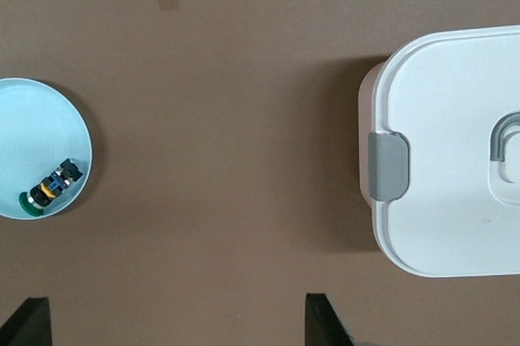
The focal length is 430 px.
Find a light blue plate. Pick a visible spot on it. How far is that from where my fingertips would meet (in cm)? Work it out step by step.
Where the fingertips would meet: at (180, 302), depth ~ 16.4 cm
Light blue plate: at (16, 129), depth ~ 56.4 cm
Forward = object depth - fingertip depth = 56.4 - 16.4 = 40.0 cm
Right of the fingertips ~ -24.2 cm
Down from the fingertips ~ -7.7 cm
Distance = sqrt(forward**2 + right**2 + down**2) = sqrt(40.0**2 + (-24.2)**2 + (-7.7)**2) = 47.4 cm
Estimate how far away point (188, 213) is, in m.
0.574
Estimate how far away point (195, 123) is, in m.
0.554
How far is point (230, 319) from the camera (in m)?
0.598
